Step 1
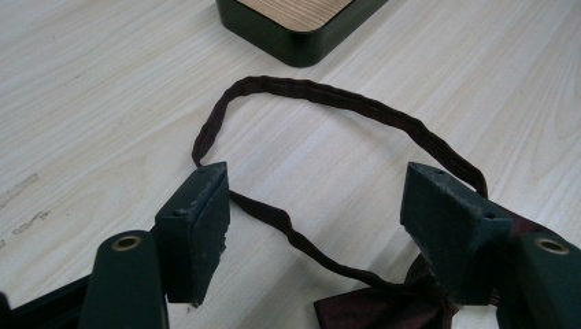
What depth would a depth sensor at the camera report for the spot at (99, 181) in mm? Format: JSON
{"answer_mm": 171}
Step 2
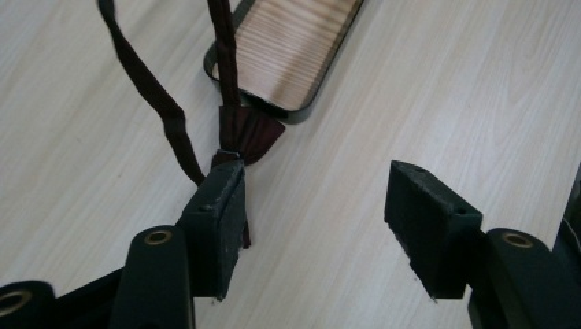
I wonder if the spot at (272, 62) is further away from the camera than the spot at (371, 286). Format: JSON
{"answer": true}
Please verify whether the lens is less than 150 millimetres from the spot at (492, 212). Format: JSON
{"answer": false}
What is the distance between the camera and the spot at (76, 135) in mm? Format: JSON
{"answer_mm": 263}
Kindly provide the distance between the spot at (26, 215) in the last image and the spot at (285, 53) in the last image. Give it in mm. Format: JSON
{"answer_mm": 261}
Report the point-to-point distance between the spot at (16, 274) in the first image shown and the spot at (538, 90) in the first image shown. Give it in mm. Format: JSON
{"answer_mm": 335}
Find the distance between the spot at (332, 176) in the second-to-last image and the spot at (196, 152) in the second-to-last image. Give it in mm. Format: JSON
{"answer_mm": 81}
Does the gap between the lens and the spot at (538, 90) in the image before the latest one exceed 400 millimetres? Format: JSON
{"answer": false}
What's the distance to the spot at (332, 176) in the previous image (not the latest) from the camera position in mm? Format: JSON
{"answer_mm": 174}
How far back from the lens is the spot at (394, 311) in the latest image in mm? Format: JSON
{"answer_mm": 226}
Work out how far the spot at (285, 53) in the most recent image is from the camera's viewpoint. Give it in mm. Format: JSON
{"answer_mm": 269}
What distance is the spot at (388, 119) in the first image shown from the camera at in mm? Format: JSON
{"answer_mm": 190}
